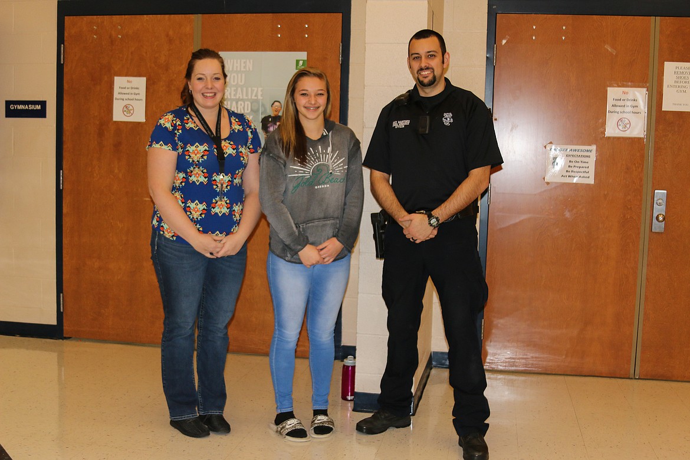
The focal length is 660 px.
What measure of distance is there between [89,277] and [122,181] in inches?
27.6

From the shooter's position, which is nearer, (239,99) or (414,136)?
(414,136)

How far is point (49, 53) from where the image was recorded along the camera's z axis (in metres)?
4.42

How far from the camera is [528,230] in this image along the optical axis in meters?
4.00

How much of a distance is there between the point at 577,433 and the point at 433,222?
126cm

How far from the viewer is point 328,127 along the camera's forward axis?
2.89 m

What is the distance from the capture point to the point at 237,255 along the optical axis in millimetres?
2914

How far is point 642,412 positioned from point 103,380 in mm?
2877

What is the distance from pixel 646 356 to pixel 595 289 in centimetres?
50

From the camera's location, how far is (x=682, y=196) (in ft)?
12.7

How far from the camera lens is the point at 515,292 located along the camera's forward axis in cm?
403

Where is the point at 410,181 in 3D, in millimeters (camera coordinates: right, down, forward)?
(280, -206, 2844)

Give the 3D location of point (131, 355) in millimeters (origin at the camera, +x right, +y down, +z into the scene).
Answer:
(-1344, 793, 4176)

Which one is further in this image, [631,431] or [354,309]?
[354,309]

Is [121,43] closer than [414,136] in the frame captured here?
No

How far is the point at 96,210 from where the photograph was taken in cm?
442

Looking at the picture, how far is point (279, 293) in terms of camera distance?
2844 mm

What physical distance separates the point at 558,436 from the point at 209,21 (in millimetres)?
3132

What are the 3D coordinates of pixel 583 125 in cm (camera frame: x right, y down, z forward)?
(141, -62, 392)

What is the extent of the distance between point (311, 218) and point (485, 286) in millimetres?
794

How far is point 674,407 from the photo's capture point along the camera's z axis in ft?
11.4
